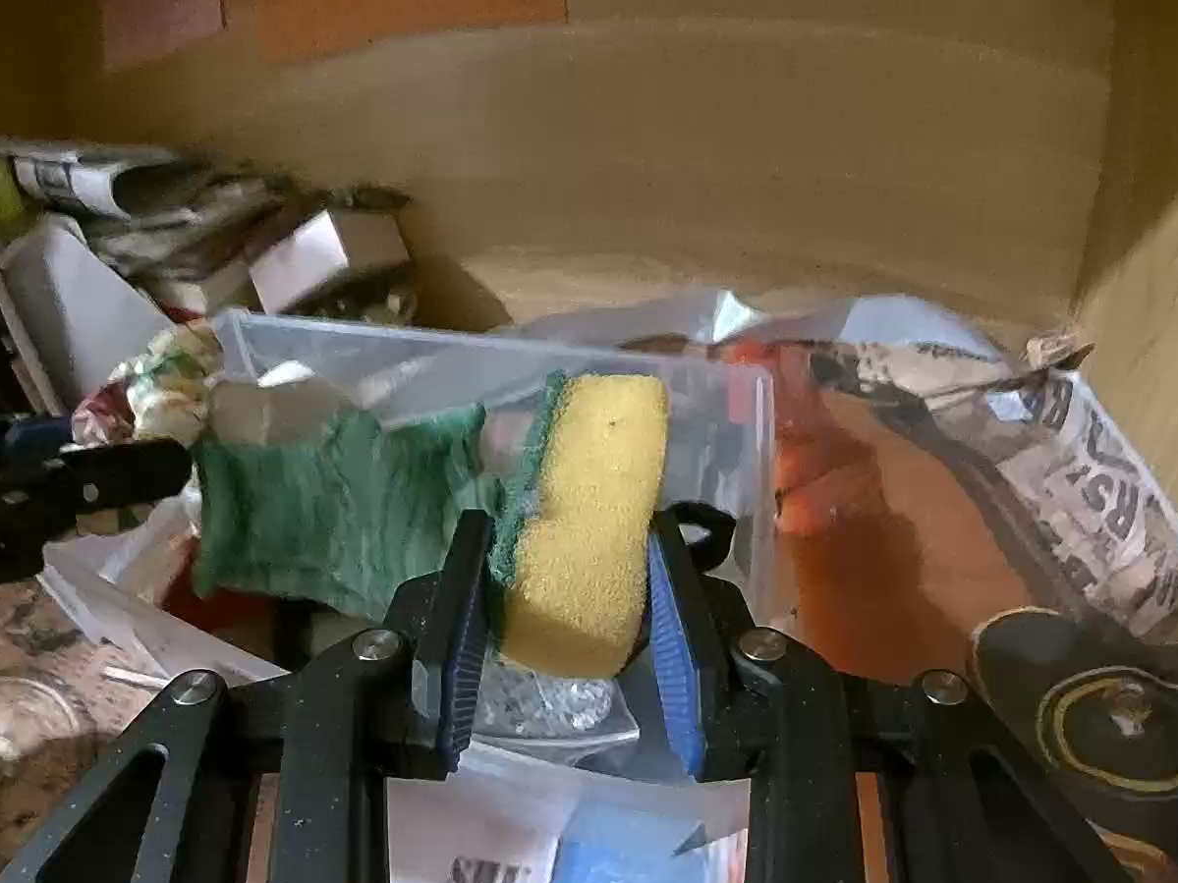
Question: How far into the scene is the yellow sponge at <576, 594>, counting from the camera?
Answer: About 4.0 inches.

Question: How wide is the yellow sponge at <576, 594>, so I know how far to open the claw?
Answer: About 0.9 inches.

